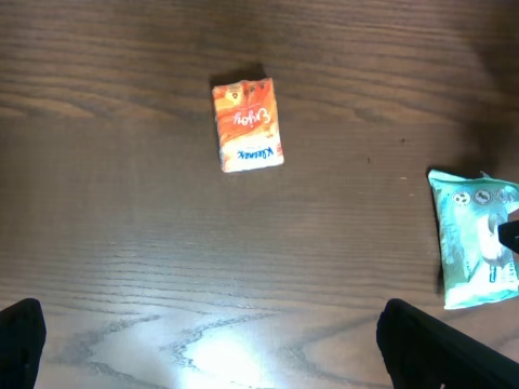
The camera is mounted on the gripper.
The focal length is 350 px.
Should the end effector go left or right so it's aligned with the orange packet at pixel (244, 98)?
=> Right for the orange packet at pixel (244, 98).
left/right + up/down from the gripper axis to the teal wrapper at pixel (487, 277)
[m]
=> It's 0.237m to the right and 0.122m down.
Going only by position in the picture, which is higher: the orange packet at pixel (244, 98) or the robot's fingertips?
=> In the picture, the orange packet at pixel (244, 98) appears higher than the robot's fingertips.
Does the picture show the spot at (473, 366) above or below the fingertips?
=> In the picture, the spot at (473, 366) is below the fingertips.
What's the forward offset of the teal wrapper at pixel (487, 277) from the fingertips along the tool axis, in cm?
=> About 16.6cm.
